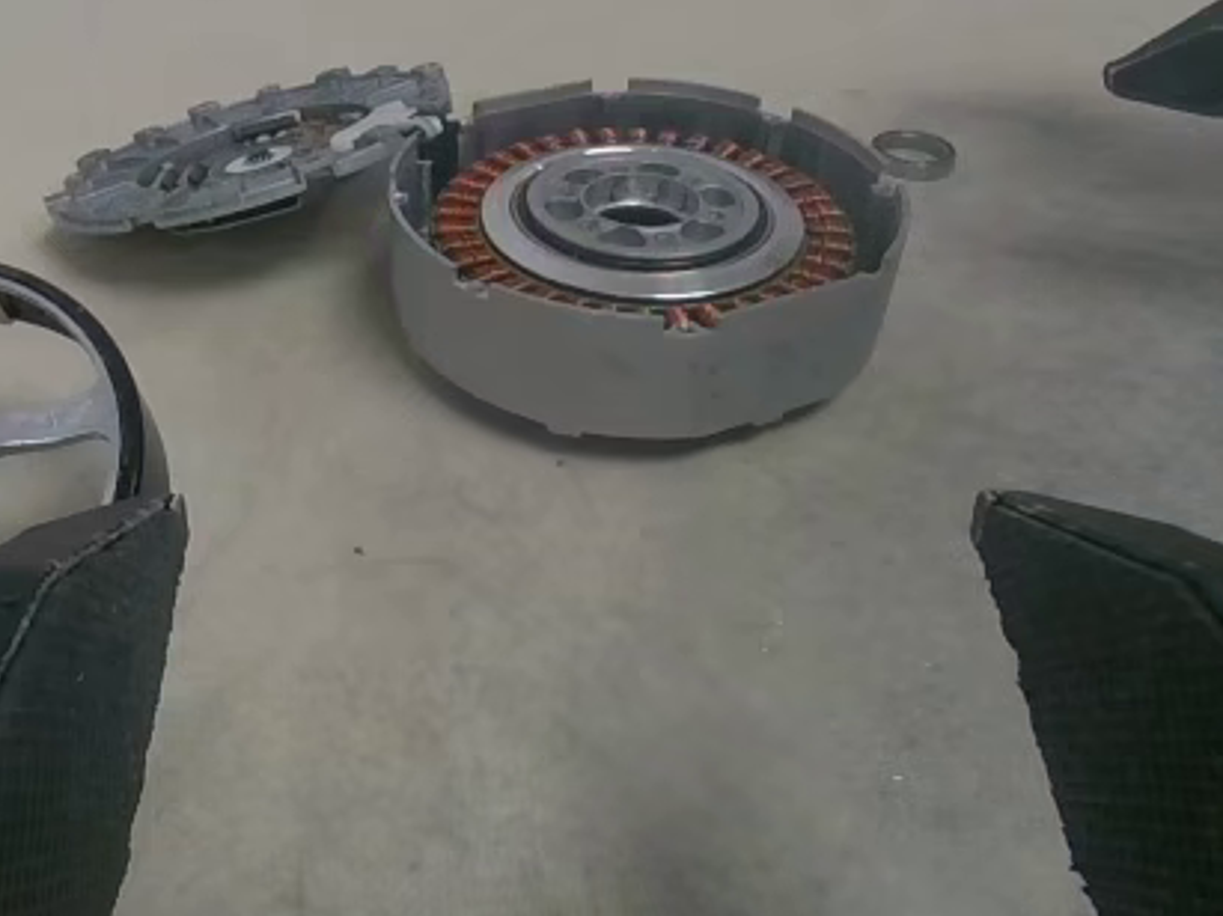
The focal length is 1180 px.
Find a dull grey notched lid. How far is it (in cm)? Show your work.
Position in the image: (227, 168)
Edges: (48, 212), (450, 102)
Apparent size = √((450 − 48)² + (212 − 102)²) = 417 px
Physical size ≈ 7.8 cm
Distance from the camera = focal length × physical size ÷ apparent size = 1180 × 7.8 ÷ 417 = 22.1 cm
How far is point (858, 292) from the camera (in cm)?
17.5
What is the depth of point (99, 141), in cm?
26.8
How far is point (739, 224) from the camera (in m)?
0.194
